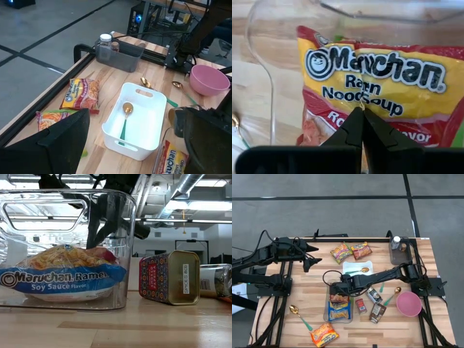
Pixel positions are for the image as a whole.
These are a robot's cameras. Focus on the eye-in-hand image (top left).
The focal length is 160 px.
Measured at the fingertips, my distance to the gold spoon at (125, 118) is 378 millimetres.
